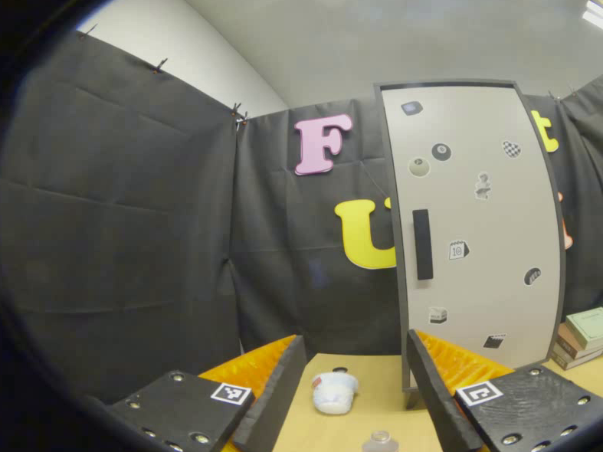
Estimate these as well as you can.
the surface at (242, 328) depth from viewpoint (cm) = 115.1
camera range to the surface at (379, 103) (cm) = 51.2
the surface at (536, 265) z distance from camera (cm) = 31.7
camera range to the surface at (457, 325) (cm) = 38.1
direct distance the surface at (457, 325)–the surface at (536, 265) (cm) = 22.2
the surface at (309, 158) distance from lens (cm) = 119.1
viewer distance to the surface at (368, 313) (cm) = 97.0
